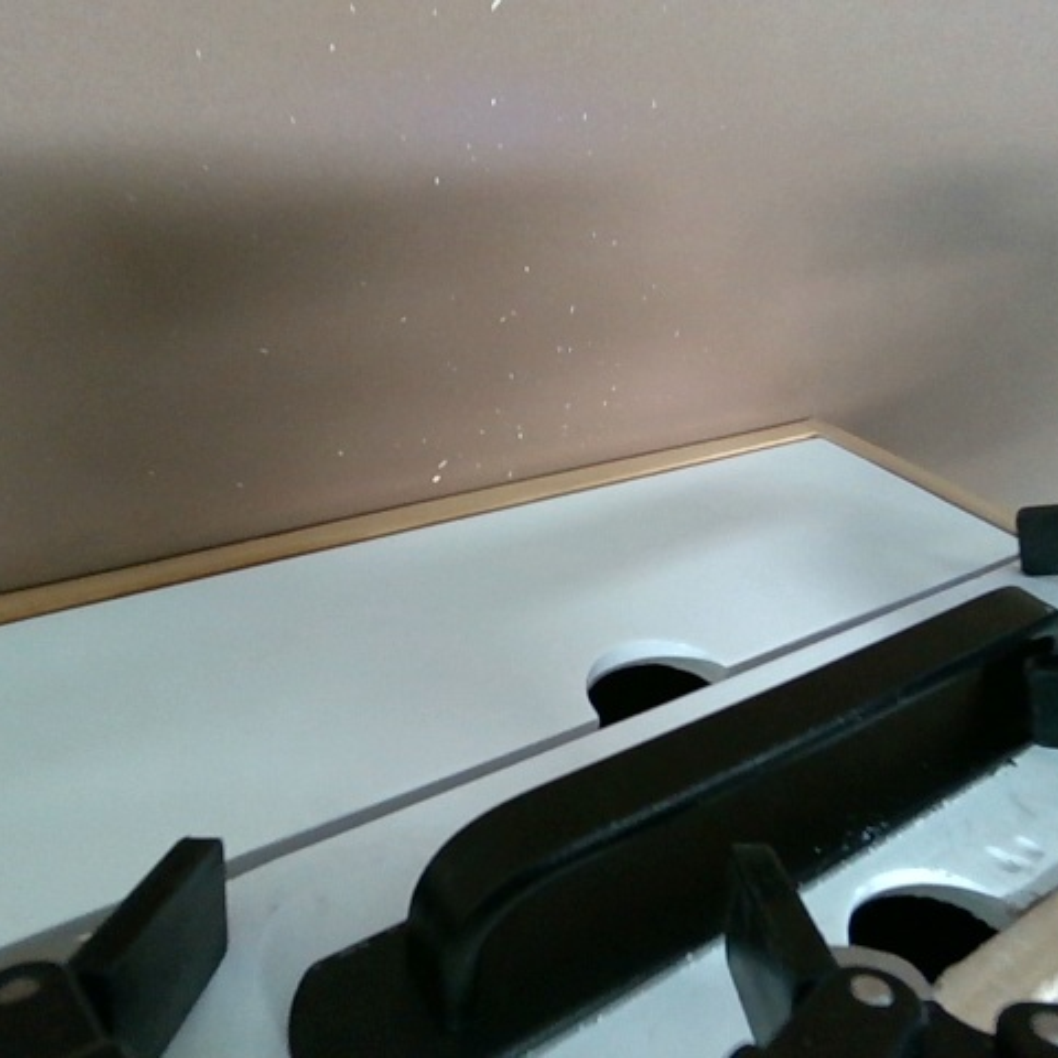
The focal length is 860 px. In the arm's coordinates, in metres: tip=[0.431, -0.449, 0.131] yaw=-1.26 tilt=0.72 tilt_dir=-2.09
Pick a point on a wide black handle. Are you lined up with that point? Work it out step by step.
Wide black handle: pixel (748, 772)
Going straight down, the gripper lands at: (480, 861)
Error right in the image ≈ 0.045 m
Error up in the image ≈ 0.019 m
Image right, in the arm's axes = (cos(yaw), sin(yaw)) = (cos(-1.26), sin(-1.26)) = (0.306, -0.952)
Image up, in the arm's axes = (-sin(yaw), cos(yaw)) = (0.952, 0.306)
Move = error right × image right + error up × image up = 0.045 × (0.306, -0.952) + 0.019 × (0.952, 0.306) = (0.032, -0.037) m
Goal = tip + move = (0.431, -0.449) + (0.032, -0.037) = (0.463, -0.486) m
Length of the move = √(0.032² + (-0.037)²) = 0.049 m
Lined up (within 0.02 m)? 0.049 ≥ 0.02, so no
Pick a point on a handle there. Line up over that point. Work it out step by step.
Handle there: pixel (474, 970)
Going straight down, the gripper lands at: (480, 861)
Error right in the image ≈ -0.014 m
Error up in the image ≈ 0.014 m (measured in the arm's xy plane; from this camera angle, the point appears below the landing spot)
Image right, in the arm's axes = (cos(yaw), sin(yaw)) = (cos(-1.26), sin(-1.26)) = (0.306, -0.952)
Image up, in the arm's axes = (-sin(yaw), cos(yaw)) = (0.952, 0.306)
Move = error right × image right + error up × image up = -0.014 × (0.306, -0.952) + 0.014 × (0.952, 0.306) = (0.009, 0.018) m
Goal = tip + move = (0.431, -0.449) + (0.009, 0.018) = (0.440, -0.431) m
Length of the move = √(0.009² + 0.018²) = 0.02012 m
Lined up to begin with (within 0.02 m)? 0.02012 ≥ 0.02, so no
